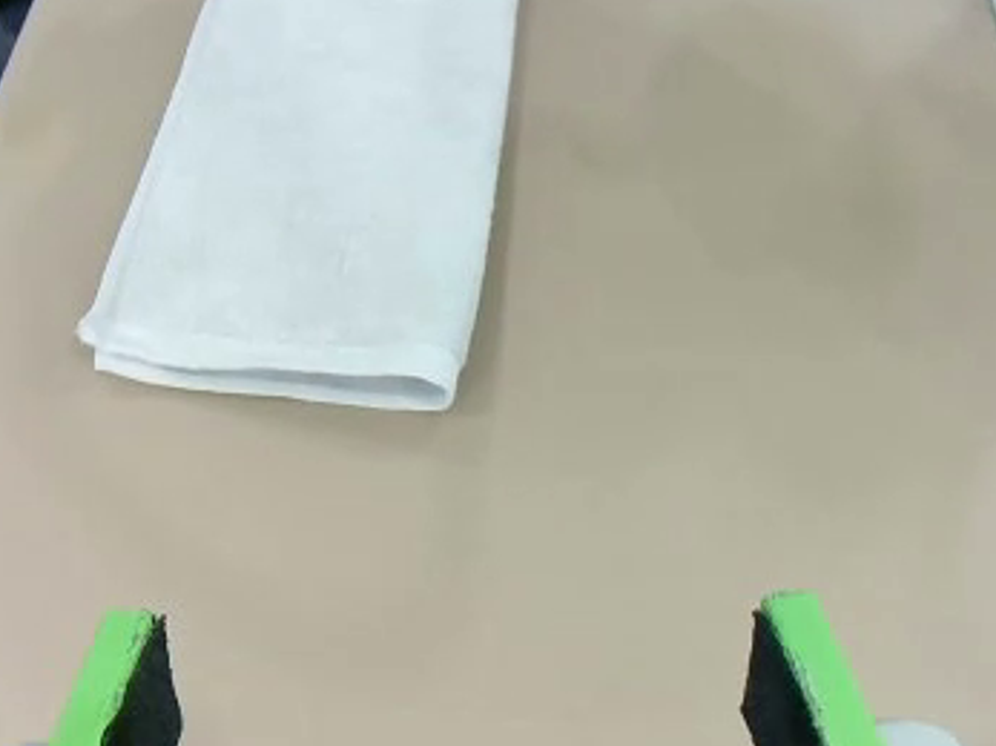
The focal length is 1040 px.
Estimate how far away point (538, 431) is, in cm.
45.4
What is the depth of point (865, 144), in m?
0.535
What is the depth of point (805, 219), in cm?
51.2
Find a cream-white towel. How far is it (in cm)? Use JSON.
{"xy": [299, 253], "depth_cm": 48.8}
